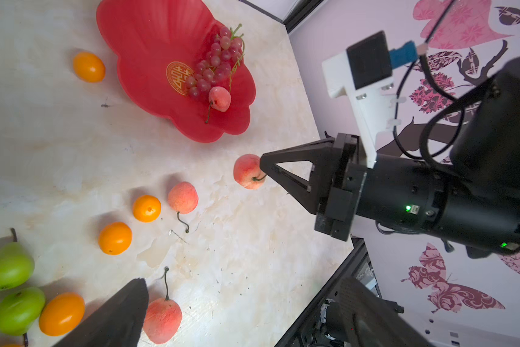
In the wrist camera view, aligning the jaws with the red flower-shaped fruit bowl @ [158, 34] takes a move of 0.133 m to the left and 0.129 m up.
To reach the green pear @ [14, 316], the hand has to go left.
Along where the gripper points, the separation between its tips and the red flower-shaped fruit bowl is 0.338 m.
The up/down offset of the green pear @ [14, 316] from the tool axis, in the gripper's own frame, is 0.081 m down.
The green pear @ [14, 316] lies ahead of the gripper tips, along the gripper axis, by 0.040 m.
